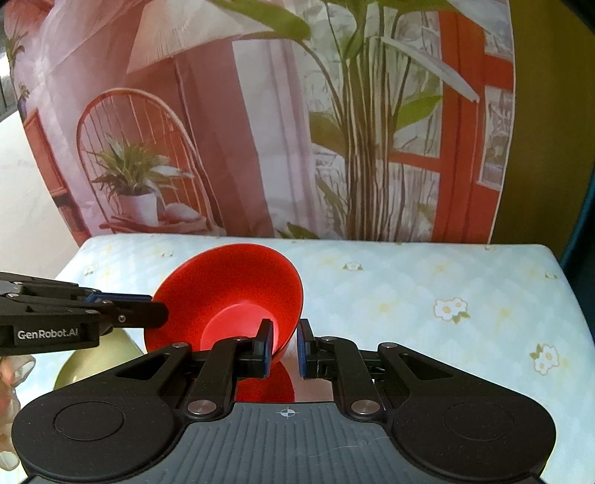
Input: How far is the pale yellow-green dish near column 99, row 356 from where the picture was taken? (Unit: cm) Just the number.
Output: 27.1
Input: Depth of the printed backdrop near column 260, row 129 from the viewer? (Unit: cm) Just the number.
Output: 40.3
Input: How far away from the viewer does the spot at pixel column 139, row 62 sit? (Unit: cm) Just the number.
Output: 35.5
Input: What is the depth separation between the bowl near column 231, row 294 and the spot at pixel column 142, row 260, the farther of the two? (Unit: cm) Just the number.
Output: 25.7
